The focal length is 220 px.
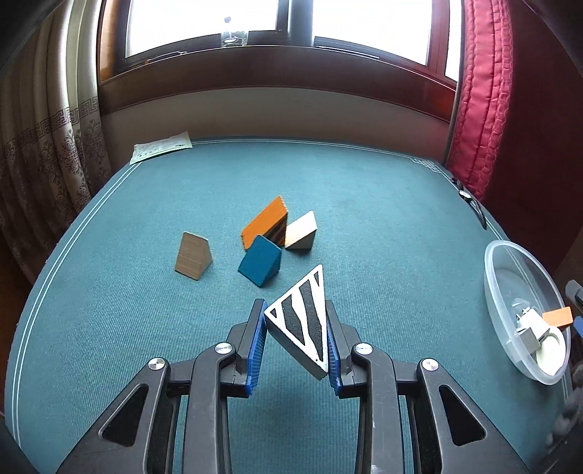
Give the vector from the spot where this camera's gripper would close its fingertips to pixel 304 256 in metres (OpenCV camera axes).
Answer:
(0.013, -0.026, 0.093)

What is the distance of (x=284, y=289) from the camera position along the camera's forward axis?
194 millimetres

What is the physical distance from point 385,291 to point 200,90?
58.1 centimetres

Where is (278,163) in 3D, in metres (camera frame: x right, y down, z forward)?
(-0.023, -0.145, 0.370)

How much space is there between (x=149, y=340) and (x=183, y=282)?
0.063 meters

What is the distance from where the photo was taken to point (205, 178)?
323 mm

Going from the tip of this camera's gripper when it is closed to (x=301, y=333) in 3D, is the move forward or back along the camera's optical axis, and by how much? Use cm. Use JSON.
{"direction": "back", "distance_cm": 3.7}

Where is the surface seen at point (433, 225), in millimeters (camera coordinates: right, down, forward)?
(208, -32, 283)

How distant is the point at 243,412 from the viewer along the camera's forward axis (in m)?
0.118

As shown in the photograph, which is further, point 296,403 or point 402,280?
point 402,280

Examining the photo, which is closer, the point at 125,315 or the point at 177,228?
the point at 125,315

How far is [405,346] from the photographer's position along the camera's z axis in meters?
0.158

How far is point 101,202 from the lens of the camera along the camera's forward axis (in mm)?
269

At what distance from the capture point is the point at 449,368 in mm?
139

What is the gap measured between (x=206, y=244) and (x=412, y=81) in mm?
635

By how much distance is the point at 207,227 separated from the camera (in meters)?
0.243

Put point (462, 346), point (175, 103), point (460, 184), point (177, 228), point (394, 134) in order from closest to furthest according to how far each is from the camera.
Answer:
1. point (462, 346)
2. point (177, 228)
3. point (460, 184)
4. point (175, 103)
5. point (394, 134)

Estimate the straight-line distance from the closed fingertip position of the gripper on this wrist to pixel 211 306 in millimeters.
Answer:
82

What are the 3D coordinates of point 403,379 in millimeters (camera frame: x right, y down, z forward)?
(40, 47, 63)

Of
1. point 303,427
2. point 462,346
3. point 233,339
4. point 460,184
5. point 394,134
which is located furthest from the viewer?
point 394,134

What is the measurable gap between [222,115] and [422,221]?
0.504 metres

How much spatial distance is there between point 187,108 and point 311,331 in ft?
1.959

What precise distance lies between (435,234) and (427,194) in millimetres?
123

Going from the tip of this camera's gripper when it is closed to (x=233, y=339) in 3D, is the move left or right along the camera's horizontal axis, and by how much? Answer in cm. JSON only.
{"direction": "left", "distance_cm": 2.4}

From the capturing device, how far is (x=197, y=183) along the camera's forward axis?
1.023ft

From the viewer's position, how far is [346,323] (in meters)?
0.174

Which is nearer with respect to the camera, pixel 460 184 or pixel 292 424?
pixel 292 424
